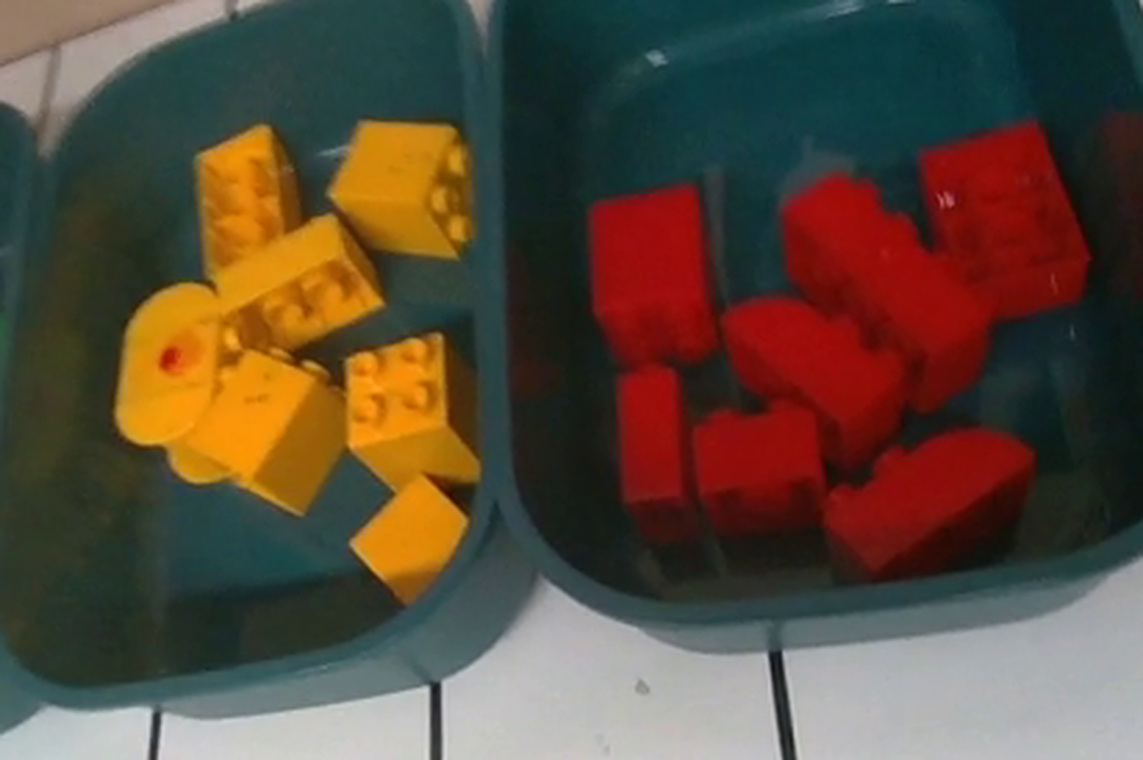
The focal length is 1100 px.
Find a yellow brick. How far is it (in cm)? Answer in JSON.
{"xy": [403, 187], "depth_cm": 36.3}
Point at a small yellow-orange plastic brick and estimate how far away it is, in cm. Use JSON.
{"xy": [409, 389], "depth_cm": 31.7}
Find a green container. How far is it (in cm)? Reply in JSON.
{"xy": [747, 29], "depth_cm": 36.8}
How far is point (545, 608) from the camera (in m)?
0.33
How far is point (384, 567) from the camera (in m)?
0.33
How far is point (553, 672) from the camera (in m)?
0.32
